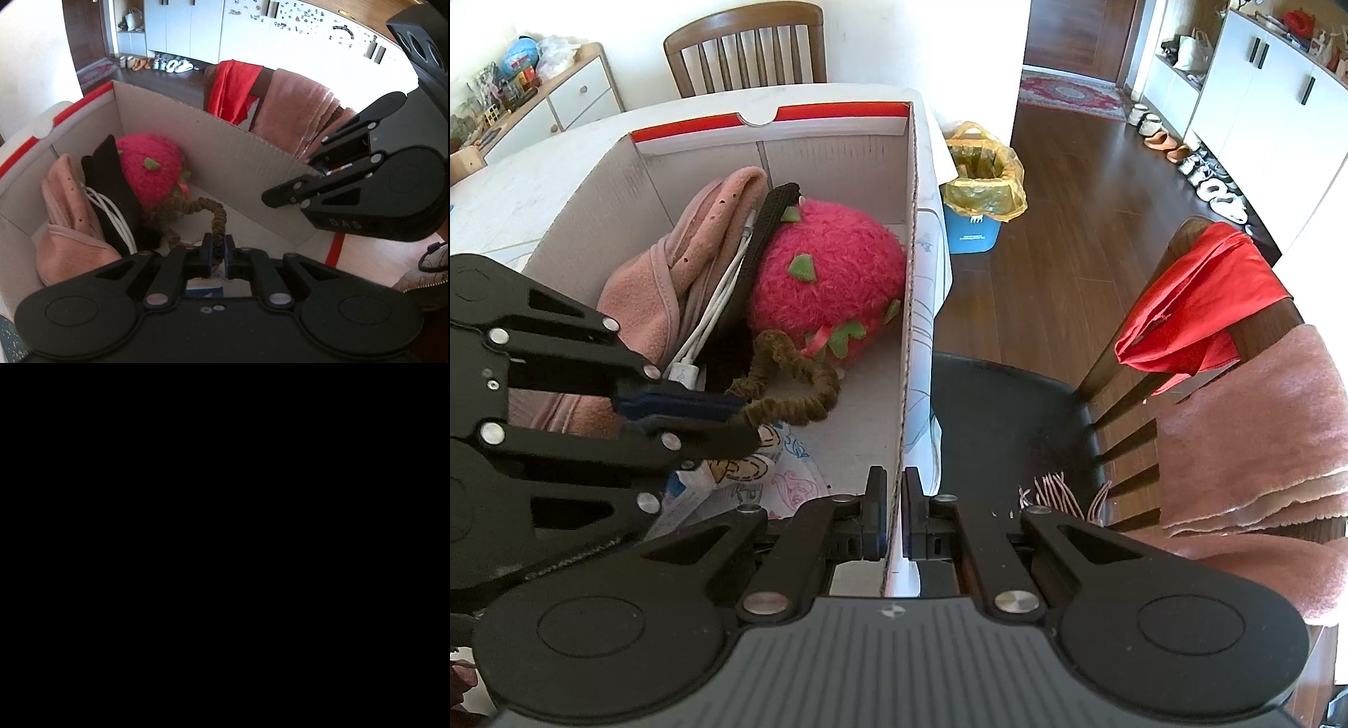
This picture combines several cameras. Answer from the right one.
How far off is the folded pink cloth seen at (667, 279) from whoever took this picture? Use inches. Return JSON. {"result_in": 8.2}
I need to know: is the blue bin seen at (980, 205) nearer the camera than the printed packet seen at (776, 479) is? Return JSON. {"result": false}
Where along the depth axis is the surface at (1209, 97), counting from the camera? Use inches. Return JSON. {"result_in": 54.8}
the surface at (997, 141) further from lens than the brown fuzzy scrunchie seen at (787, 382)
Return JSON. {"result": true}
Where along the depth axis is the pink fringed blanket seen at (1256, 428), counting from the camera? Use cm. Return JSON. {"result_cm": 25.3}
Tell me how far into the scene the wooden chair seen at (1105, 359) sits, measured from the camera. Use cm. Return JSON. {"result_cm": 52.5}
